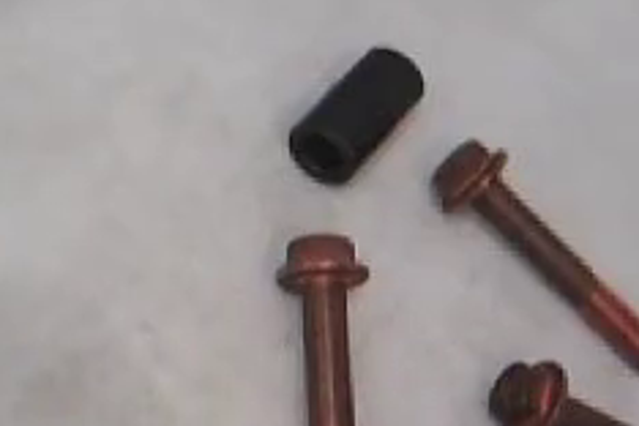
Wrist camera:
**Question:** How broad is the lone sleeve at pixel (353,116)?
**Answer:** Around 1.8 centimetres.

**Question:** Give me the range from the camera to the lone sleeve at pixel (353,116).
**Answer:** Around 30.7 centimetres.

